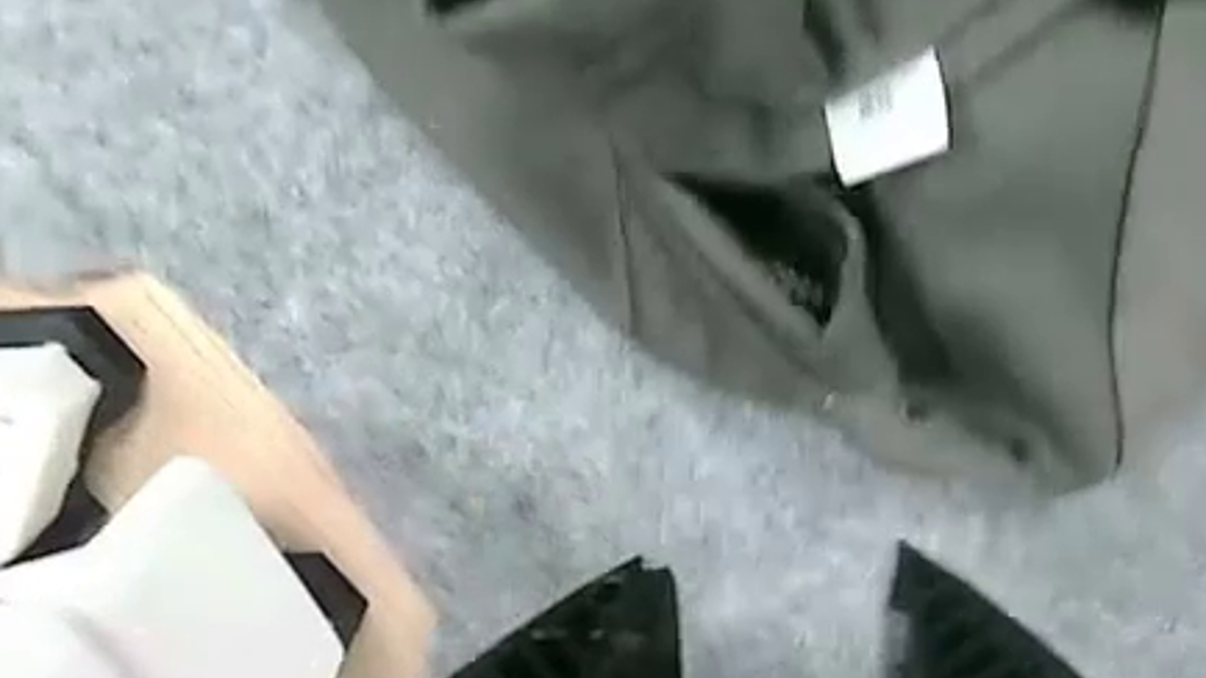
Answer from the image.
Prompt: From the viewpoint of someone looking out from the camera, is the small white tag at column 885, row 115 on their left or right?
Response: right

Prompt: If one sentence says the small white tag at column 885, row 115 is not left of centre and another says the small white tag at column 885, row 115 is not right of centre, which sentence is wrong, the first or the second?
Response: the second

